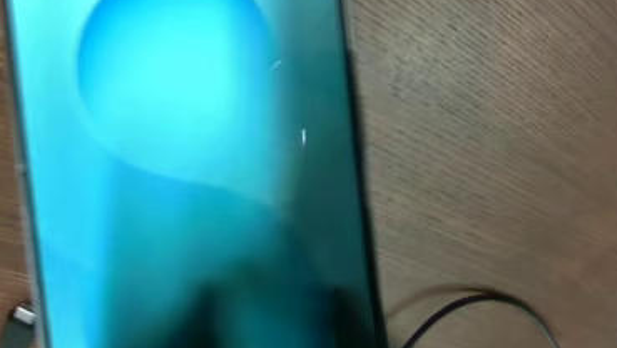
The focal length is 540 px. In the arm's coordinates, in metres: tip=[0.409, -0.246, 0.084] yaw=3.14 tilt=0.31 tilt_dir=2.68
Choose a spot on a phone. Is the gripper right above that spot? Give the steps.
Phone: pixel (186, 116)
Where the gripper would land: (265, 275)
Gap right in the picture ≈ -0.010 m
Gap up in the picture ≈ 0.024 m
Picture right, in the arm's axes = (cos(yaw), sin(yaw)) = (cos(3.14), sin(3.14)) = (-1.000, 0.002)
Picture up, in the arm's axes = (-sin(yaw), cos(yaw)) = (-0.002, -1.000)
Move = gap right · picture right + gap up · picture up = -0.010 · (-1.000, 0.002) + 0.024 · (-0.002, -1.000) = (0.010, -0.024) m
New position = tip + move = (0.409, -0.246) + (0.010, -0.024) = (0.419, -0.270) m
Distance to move = √(0.010² + (-0.024)²) = 0.026 m
Lined up (within 0.02 m)? 0.026 ≥ 0.02, so no
